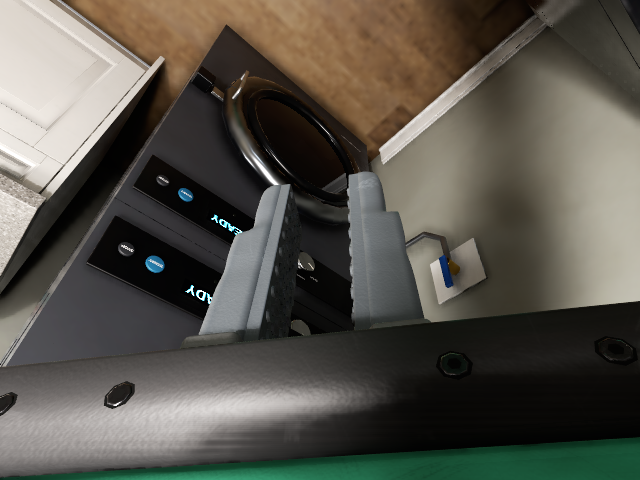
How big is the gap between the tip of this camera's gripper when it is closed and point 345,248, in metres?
1.009

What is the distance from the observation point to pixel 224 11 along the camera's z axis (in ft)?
4.624

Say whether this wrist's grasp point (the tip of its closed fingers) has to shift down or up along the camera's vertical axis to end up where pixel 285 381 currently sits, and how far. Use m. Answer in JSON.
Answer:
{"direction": "down", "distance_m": 0.034}

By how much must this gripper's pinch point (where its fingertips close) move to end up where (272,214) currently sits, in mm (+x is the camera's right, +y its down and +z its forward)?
(-16, 6, -22)

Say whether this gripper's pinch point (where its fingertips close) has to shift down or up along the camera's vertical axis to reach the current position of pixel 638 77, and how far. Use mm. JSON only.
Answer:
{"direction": "up", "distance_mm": 280}

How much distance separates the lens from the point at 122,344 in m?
0.589

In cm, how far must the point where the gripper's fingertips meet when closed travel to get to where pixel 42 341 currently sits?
52.7

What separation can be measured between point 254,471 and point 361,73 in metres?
1.625

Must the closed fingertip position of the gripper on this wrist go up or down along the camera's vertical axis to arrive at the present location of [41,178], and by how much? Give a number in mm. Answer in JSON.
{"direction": "up", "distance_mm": 122}

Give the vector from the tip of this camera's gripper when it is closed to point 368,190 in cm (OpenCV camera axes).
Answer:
(1.4, -0.2, -2.1)

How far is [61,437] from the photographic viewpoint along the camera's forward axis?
0.060 metres

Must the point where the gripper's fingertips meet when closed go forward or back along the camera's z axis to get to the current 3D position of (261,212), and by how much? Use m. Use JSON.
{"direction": "back", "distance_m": 0.019}

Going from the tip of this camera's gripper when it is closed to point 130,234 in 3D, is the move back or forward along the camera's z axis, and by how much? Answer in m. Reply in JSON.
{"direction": "forward", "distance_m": 0.539}

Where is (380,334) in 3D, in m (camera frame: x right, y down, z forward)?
(0.009, 0.015, 0.065)

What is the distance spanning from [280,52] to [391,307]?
1572 mm

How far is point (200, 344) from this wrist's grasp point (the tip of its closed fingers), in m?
0.081

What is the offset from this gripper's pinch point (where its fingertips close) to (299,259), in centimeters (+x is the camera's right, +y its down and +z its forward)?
(-4.8, 5.7, 78.7)

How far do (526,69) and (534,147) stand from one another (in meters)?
0.355

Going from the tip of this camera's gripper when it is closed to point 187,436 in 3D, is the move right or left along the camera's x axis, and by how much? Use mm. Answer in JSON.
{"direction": "left", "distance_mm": 19}

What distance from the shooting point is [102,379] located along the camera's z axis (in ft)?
0.223
